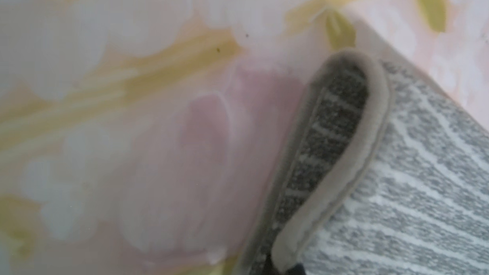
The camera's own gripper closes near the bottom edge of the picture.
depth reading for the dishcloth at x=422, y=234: 5 inches
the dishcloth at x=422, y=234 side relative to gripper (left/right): right
